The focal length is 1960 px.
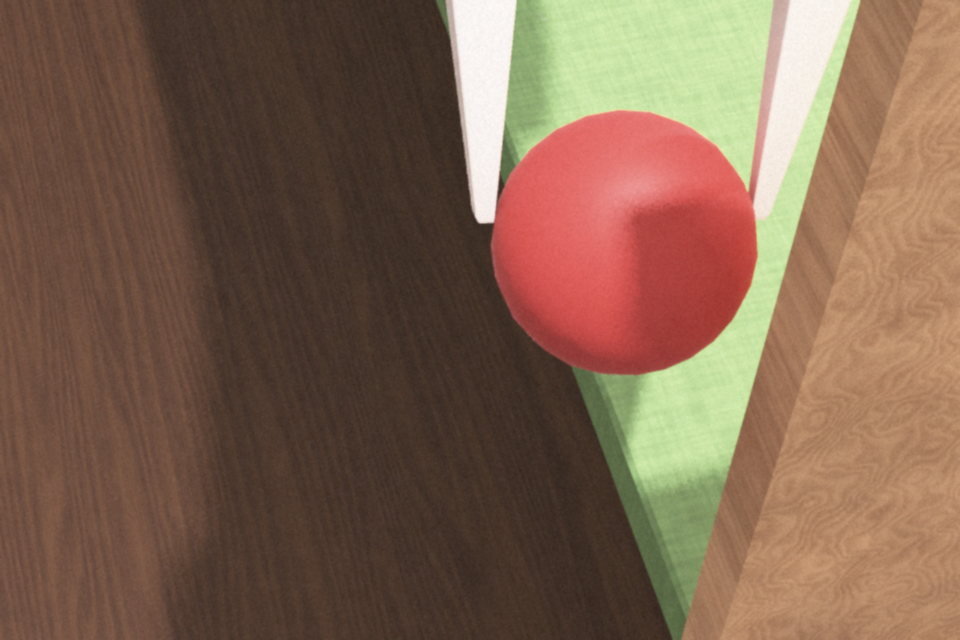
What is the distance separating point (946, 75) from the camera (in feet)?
1.243

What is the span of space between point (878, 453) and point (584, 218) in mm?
101

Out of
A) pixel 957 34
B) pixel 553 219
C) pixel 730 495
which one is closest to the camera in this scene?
pixel 957 34

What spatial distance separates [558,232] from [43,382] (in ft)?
4.360

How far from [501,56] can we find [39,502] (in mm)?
1277

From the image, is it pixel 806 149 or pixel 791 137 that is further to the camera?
pixel 806 149

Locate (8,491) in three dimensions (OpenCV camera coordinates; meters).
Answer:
(-0.407, 0.148, 1.689)

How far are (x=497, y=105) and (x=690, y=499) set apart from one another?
0.231 metres

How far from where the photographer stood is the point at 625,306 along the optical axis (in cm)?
49.2

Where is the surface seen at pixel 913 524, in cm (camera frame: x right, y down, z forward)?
(12.3, 5.8, 55.5)

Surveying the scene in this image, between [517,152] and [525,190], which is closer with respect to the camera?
[525,190]

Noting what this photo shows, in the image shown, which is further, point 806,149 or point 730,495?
point 806,149

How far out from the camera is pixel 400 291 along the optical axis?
1821 mm

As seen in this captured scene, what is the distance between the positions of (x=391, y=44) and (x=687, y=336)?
1523 mm

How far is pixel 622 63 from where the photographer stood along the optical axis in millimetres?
794

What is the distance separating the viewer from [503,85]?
0.492 meters

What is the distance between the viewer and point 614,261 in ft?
1.598

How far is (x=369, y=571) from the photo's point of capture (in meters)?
1.658

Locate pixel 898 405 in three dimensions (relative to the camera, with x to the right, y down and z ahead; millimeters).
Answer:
(105, 21, 490)

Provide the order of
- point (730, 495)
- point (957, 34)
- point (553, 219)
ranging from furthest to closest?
point (730, 495) → point (553, 219) → point (957, 34)

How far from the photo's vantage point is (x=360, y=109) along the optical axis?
1942 mm

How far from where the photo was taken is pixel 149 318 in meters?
1.795

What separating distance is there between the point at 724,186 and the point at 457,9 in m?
0.082
